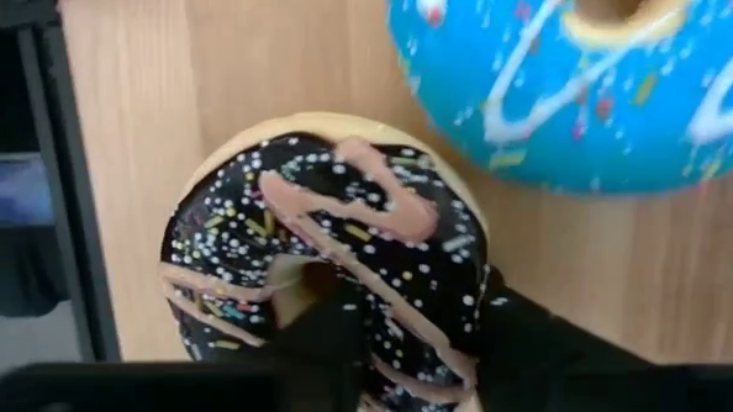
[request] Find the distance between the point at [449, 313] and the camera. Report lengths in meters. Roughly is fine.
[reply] 0.08
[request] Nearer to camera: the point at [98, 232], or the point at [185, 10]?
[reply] point at [185, 10]
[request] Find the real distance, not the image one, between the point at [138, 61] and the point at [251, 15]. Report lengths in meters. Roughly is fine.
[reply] 0.03
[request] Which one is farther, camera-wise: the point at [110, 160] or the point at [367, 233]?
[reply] point at [110, 160]
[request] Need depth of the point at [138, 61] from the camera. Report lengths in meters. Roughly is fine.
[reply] 0.10
